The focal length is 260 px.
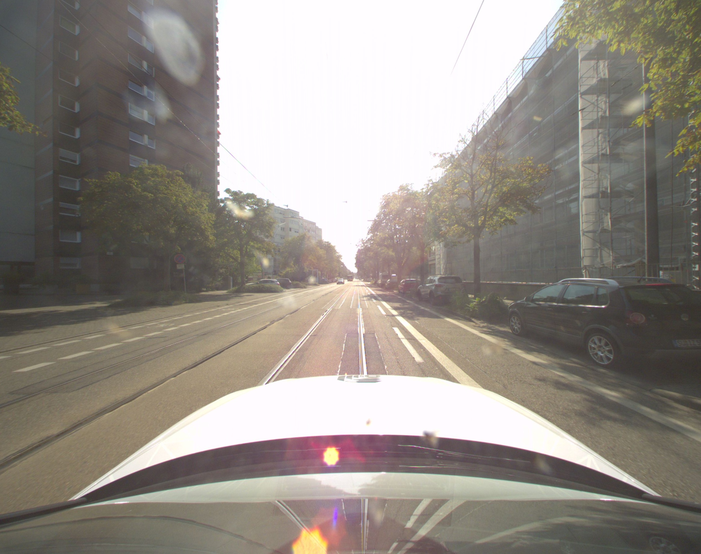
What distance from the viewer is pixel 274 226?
30137 millimetres

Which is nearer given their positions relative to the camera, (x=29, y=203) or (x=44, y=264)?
(x=44, y=264)

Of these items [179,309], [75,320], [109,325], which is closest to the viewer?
[109,325]

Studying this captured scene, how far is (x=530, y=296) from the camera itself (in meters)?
6.50

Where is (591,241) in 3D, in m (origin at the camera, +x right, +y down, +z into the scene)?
(13.37, -1.90, 14.87)

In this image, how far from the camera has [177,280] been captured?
88.4ft

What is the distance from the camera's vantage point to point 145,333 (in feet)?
25.2

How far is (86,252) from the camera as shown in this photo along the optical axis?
88.7 feet

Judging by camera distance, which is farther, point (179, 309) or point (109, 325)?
point (179, 309)

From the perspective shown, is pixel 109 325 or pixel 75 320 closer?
pixel 109 325

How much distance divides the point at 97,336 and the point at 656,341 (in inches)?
494

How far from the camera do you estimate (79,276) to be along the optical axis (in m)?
23.0

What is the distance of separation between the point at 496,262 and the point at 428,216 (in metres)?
17.5

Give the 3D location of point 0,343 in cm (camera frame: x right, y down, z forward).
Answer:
(-923, 174, 683)

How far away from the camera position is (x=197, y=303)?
16.4m

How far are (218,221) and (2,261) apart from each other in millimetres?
29191

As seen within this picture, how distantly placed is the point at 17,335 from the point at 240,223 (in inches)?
730

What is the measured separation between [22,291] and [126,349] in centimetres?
3333

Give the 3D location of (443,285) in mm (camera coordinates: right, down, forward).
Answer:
(4611, 515, 13760)

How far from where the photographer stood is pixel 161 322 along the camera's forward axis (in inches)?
388

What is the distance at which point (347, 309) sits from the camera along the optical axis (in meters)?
12.3

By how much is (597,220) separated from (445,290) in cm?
925

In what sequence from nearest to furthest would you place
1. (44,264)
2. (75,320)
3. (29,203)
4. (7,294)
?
(75,320) → (7,294) → (44,264) → (29,203)
